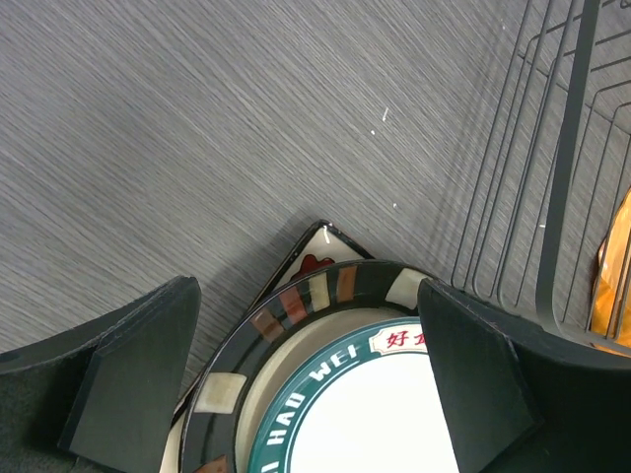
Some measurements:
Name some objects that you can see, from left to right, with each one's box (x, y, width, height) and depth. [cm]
round black patterned plate: [179, 260, 248, 213]; 21.7 cm
black wire basket: [451, 0, 180, 354]; 37.2 cm
orange plastic package: [591, 190, 40, 157]; 37.8 cm

